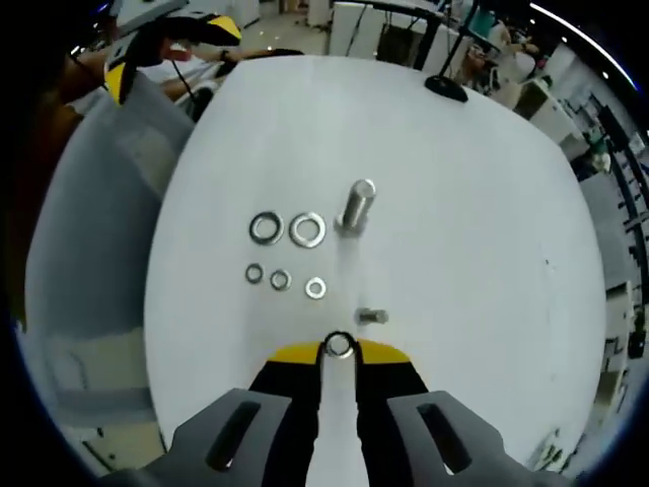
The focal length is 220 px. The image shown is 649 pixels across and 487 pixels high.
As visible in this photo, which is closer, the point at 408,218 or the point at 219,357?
the point at 219,357

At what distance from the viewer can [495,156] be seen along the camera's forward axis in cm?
28.3

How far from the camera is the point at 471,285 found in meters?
0.21

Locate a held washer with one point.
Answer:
[339,346]

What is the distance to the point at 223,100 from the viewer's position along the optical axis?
27.0cm

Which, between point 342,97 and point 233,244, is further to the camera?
point 342,97

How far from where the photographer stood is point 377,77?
317 mm

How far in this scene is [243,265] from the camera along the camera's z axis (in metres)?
0.19

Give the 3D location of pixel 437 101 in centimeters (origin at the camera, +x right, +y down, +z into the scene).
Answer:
(20.4, -28.4, 31.1)

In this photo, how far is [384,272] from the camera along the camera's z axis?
0.666ft

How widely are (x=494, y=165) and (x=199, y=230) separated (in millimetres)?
446

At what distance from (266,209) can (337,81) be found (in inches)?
11.00

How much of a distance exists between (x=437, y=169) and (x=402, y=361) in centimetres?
25.2

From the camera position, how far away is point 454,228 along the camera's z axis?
8.88 inches

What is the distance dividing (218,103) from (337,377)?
424 millimetres

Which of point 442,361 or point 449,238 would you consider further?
point 449,238

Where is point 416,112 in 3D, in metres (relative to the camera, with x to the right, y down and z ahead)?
(0.140, -0.227, 0.288)

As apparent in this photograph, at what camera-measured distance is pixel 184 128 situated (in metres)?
0.24
